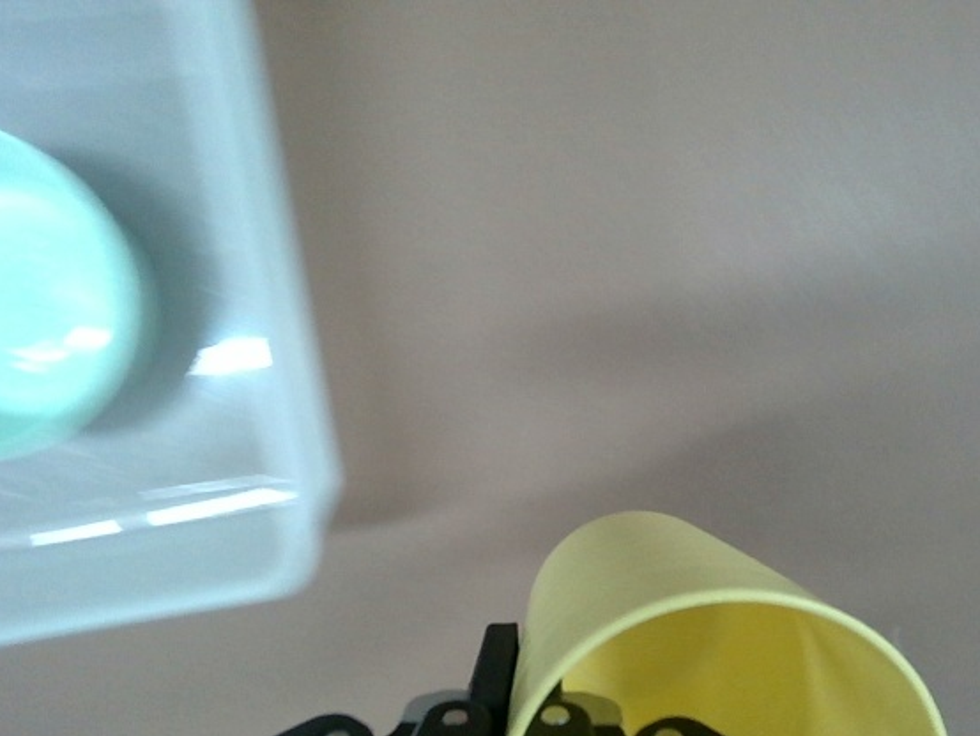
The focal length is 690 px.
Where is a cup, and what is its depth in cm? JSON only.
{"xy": [735, 682], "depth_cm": 18.7}
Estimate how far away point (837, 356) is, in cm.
32.8
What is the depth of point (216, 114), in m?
0.280
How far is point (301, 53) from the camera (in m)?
0.281
